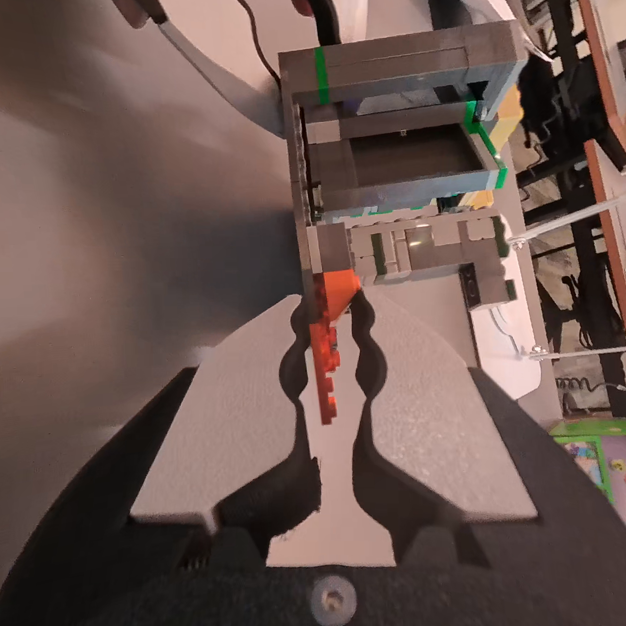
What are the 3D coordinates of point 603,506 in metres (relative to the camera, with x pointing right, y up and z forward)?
(0.048, -0.032, 0.061)

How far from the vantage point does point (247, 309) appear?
21.7 cm

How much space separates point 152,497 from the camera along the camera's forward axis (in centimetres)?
6.6

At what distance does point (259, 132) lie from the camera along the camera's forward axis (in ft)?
0.82

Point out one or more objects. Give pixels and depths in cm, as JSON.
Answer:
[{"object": "sloped brick", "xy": [323, 354], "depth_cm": 12.4}]

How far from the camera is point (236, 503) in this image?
2.56 inches

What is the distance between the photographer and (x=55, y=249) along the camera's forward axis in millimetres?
163

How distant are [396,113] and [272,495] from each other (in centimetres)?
13.8

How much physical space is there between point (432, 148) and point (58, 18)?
17.5cm

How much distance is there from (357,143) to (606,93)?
175.7 centimetres

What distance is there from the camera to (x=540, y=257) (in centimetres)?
286.6

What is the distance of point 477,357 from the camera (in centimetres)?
38.5

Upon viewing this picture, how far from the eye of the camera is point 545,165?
1.82 metres

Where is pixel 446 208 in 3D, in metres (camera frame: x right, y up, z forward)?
(0.053, 0.041, 0.153)

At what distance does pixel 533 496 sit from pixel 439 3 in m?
0.63
